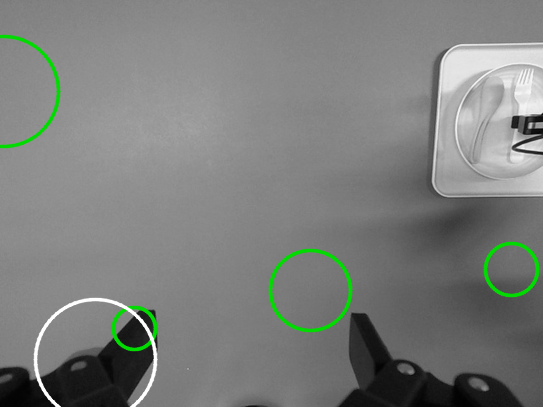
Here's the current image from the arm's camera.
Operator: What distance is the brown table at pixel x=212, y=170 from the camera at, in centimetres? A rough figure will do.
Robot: 61 centimeters
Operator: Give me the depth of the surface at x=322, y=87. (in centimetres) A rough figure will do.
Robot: 59 centimeters
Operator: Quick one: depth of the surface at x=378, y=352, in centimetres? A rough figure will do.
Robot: 12 centimeters
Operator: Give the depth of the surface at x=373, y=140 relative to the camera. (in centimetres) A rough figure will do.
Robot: 60 centimeters
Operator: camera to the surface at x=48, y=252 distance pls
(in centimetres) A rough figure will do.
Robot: 65 centimeters
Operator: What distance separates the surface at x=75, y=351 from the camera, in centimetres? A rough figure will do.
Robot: 68 centimeters
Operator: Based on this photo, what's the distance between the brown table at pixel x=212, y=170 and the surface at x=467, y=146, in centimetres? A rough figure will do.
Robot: 47 centimeters
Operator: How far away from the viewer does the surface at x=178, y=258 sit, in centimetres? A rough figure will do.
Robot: 64 centimeters
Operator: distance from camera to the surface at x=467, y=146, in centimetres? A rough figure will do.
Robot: 59 centimeters
